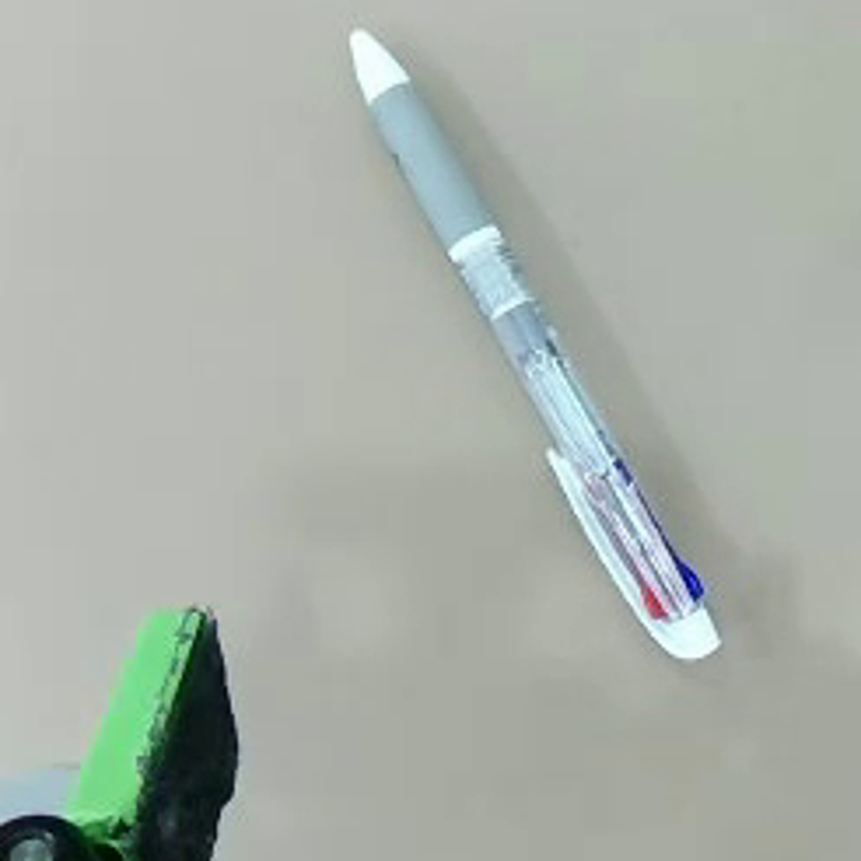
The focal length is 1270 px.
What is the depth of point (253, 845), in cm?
24.7
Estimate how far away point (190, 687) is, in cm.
12.7
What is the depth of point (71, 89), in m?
0.270
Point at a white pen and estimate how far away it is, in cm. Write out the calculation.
Position in the image: (530, 344)
Endpoints: (350, 42), (699, 656)
Span in pixels = √((699 - 350)² + (656 - 42)²) = 706 px
Actual span ≈ 14.0 cm
Depth = focal length · actual span / span in pixels = 1270 · 14.0 / 706 = 25.2 cm
